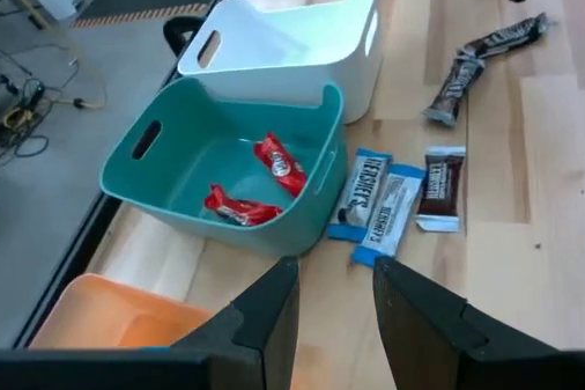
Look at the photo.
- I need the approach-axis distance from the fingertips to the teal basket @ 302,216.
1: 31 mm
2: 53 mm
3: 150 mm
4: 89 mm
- 3
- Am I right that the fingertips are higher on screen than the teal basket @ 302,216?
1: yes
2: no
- 2
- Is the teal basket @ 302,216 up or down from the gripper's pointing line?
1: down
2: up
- 1
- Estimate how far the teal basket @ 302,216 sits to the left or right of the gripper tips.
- 11 mm left
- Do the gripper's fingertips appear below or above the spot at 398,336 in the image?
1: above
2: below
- 1
